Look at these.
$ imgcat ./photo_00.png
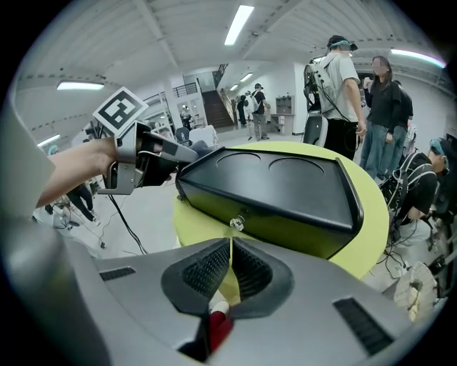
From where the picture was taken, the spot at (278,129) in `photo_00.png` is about 369 cm away.
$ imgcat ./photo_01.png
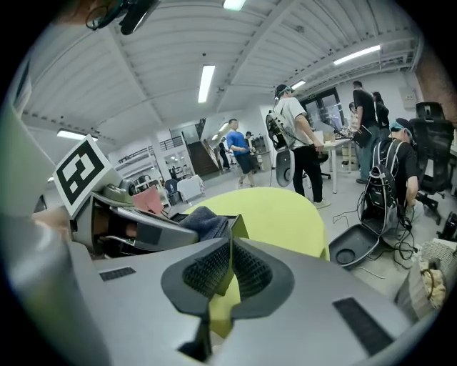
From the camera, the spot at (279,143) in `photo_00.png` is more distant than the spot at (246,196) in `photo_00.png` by 38 cm.
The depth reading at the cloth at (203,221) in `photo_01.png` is 15 cm.
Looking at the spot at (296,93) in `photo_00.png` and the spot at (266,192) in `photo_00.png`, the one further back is the spot at (296,93) in `photo_00.png`.
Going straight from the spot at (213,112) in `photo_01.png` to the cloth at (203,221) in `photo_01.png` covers 464 cm.
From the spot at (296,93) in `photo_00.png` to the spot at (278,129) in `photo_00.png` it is 141 cm.
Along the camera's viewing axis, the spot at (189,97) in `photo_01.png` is 256 cm out.
